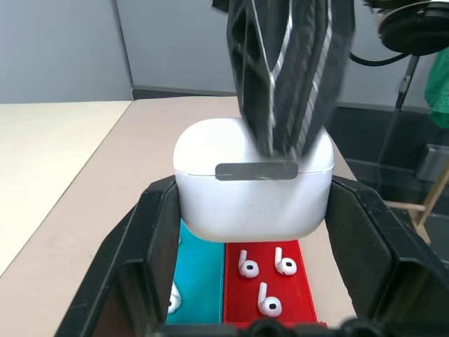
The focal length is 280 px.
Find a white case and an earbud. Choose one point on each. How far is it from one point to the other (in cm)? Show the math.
White case: pixel (236, 210), depth ≈ 8.7 cm
Earbud: pixel (270, 307), depth ≈ 21.4 cm
Difference across the image ≈ 9.9 cm
Depth difference = 21.4 - 8.7 = 12.7 cm
Distance = √(difference across the image² + depth difference²) = √(9.9² + 12.7²) = 16.1 cm
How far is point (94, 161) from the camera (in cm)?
44.0
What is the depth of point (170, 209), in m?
0.084
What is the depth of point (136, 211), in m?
0.074
